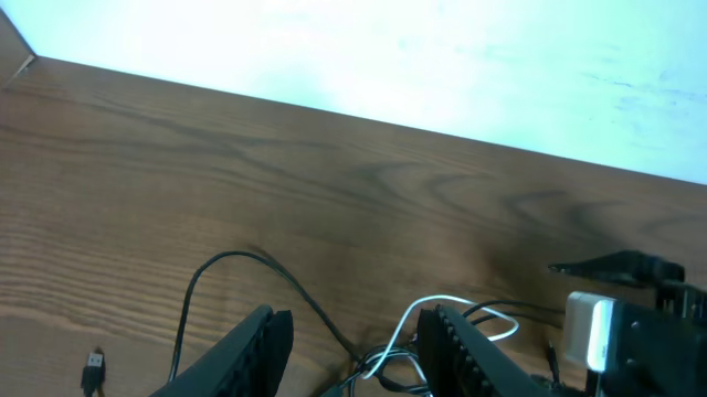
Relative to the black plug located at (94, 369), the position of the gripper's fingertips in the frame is higher.
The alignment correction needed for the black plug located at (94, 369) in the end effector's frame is 24.6 centimetres to the left and 21.9 centimetres down.
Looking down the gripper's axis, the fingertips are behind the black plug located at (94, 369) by 15.7 centimetres.
